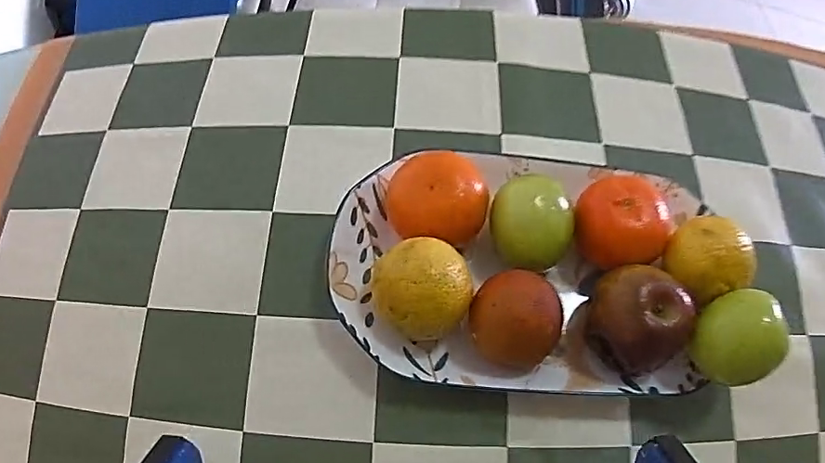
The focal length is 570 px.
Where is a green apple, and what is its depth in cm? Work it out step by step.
Location: (530, 207)
Edges: (491, 222), (573, 222)
Apparent span = 573 - 491 = 82 px
Actual span ≈ 5.0 cm
Distance from the camera = focal length × actual span / apparent span = 570 × 5.0 / 82 = 34.8 cm
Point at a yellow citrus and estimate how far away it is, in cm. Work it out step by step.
Location: (422, 278)
Edges: (387, 252), (457, 323)
Apparent span = √((457 - 387)² + (323 - 252)²) = 100 px
Actual span ≈ 5.4 cm
Distance from the camera = focal length × actual span / apparent span = 570 × 5.4 / 100 = 30.8 cm
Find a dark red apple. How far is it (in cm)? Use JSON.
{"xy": [644, 315], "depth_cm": 29.3}
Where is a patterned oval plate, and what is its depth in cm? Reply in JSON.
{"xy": [360, 228], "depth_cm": 35.7}
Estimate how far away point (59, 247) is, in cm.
36.9
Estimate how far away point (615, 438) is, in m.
0.328
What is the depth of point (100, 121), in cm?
41.3
